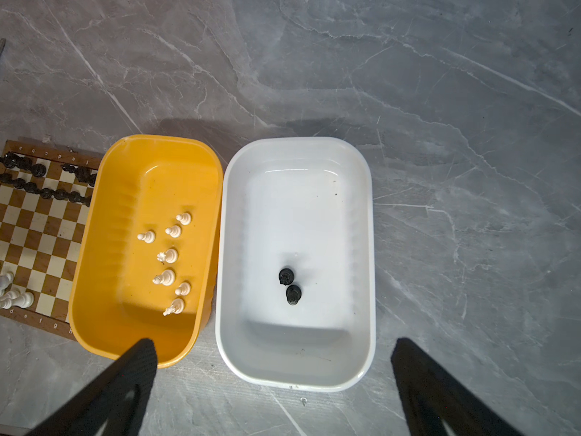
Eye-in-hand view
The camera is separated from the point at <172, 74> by 37 centimetres.
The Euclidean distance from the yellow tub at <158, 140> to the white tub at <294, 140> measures 17 centimetres.
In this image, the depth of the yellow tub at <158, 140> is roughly 29 centimetres.
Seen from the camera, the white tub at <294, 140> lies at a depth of 27 centimetres.
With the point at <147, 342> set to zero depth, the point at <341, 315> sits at 22 centimetres.
